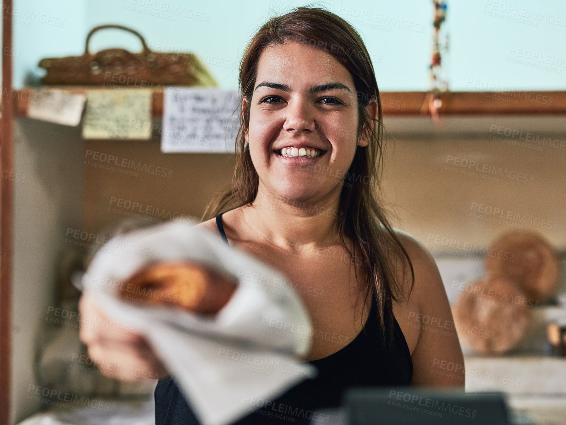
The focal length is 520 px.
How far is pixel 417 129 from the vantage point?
1309 mm

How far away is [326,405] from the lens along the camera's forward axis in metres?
0.72

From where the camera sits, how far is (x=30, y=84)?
3.86 ft

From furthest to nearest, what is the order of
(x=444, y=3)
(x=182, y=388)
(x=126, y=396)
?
1. (x=126, y=396)
2. (x=444, y=3)
3. (x=182, y=388)

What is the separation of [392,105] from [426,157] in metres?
0.40

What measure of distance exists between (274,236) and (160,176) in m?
0.72

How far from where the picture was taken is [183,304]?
1.03 feet

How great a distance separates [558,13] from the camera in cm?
138

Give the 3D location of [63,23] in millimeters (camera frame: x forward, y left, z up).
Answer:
(1370, 569, 488)

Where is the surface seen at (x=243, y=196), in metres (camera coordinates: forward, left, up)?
(0.93, 0.07, 0.03)

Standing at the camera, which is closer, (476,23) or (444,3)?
(444,3)

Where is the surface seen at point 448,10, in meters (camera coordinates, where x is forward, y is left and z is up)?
(1.41, -0.45, 0.55)

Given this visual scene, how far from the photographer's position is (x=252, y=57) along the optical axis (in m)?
0.83

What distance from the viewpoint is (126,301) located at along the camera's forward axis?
0.97 ft

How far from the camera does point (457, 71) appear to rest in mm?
1376

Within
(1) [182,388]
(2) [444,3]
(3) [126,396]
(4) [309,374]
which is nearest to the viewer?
(4) [309,374]

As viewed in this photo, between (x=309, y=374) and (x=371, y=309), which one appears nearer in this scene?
(x=309, y=374)

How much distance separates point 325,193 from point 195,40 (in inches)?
34.9

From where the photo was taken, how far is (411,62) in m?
1.44

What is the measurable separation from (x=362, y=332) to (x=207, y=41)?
1043mm

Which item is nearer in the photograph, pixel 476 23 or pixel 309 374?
pixel 309 374

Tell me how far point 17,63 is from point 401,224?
101 cm

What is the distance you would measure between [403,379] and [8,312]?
807mm
